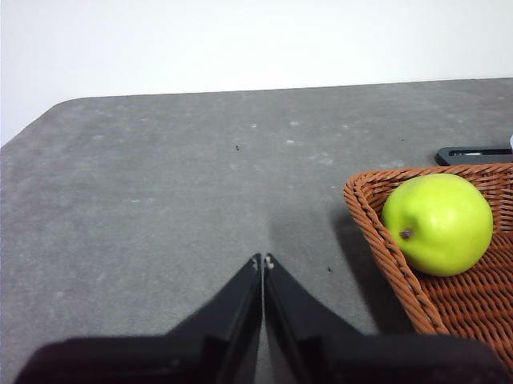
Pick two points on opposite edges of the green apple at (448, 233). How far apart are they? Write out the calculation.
True size ≈ 7.3 cm
Edge pixels: (408, 180), (473, 265)
Apparent size = √((473 − 408)² + (265 − 180)²) = 107 px
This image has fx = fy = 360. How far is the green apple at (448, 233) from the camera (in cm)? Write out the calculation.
Distance from the camera = focal length × true size / apparent size = 360 × 7.3 / 107 = 24.6 cm
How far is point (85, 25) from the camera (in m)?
0.679
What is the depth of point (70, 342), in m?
0.057
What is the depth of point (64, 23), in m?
0.674
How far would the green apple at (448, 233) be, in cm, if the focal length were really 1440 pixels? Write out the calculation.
Distance from the camera = focal length × true size / apparent size = 1440 × 7.3 / 107 = 98.2 cm
